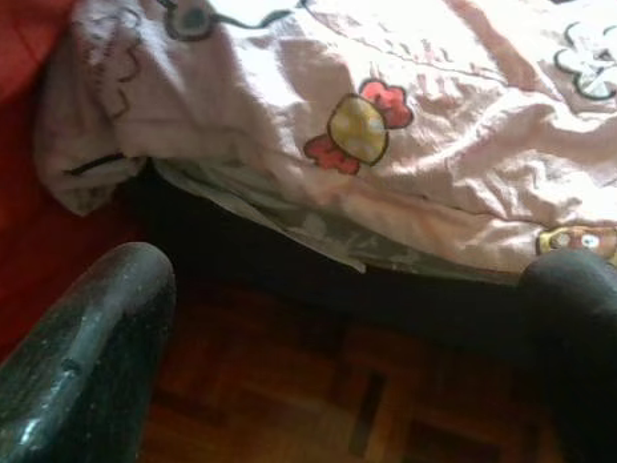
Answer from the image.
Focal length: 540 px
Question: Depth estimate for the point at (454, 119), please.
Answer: 0.501 m

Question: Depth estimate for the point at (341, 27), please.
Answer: 0.522 m

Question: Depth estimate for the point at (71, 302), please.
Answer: 0.076 m

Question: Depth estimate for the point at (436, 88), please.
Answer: 0.503 m

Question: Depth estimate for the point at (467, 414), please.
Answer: 0.790 m

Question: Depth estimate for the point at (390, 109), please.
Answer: 0.500 m

